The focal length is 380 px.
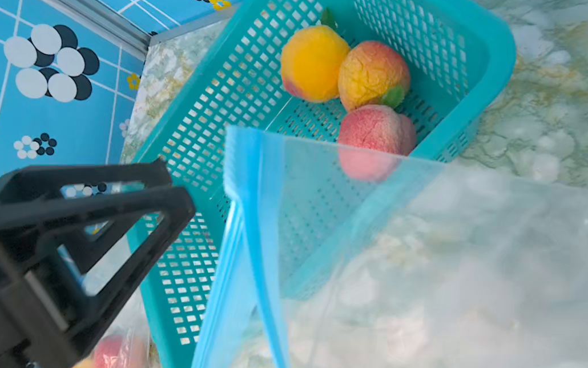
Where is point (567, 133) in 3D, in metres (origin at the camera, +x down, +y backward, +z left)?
(-0.034, -0.293, -0.202)

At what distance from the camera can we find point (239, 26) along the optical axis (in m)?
0.41

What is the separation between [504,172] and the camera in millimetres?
308

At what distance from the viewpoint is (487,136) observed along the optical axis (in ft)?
1.06

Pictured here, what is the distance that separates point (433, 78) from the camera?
0.35m

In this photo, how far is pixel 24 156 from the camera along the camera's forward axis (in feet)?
2.04

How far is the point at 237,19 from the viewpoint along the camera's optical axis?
1.325ft

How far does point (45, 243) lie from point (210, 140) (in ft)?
1.04

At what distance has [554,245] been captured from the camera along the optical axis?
0.898 feet

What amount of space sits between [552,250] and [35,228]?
31.2cm

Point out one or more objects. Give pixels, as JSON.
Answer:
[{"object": "blue zipper strip", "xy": [248, 228]}]

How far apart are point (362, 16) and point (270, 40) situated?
3.92 inches

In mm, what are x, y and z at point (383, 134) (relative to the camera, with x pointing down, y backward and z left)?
(-37, -311, -71)

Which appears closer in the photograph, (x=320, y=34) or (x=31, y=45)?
(x=320, y=34)

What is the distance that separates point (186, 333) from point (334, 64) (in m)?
0.28

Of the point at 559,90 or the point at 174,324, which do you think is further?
the point at 174,324

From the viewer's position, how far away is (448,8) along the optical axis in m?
0.26

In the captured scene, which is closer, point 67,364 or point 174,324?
point 67,364
